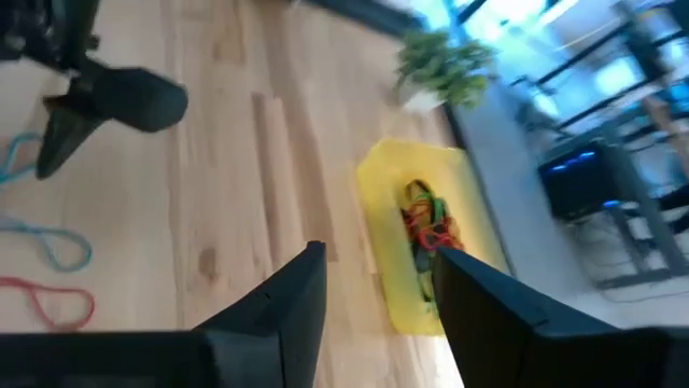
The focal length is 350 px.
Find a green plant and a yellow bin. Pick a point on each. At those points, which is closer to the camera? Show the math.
Green plant: at (441, 65), depth ≈ 53.5 cm
Yellow bin: at (393, 232), depth ≈ 43.1 cm
Depths: 43.1 < 53.5
Closer: yellow bin
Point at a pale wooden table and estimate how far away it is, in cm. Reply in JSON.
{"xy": [237, 162], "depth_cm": 39.7}
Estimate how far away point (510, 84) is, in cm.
322.1
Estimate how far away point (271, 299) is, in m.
0.068
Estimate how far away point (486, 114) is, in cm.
273.1
